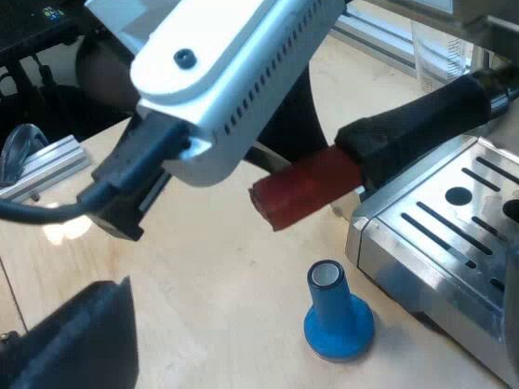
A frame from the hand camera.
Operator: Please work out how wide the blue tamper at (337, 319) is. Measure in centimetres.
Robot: I'd say 4.5 cm.
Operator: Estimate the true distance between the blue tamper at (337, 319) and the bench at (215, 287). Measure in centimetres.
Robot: My estimate is 12.6 cm.
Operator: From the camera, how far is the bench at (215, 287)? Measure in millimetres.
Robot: I'd say 465 mm.
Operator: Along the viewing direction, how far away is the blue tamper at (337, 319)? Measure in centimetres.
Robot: Maybe 38.2 cm.
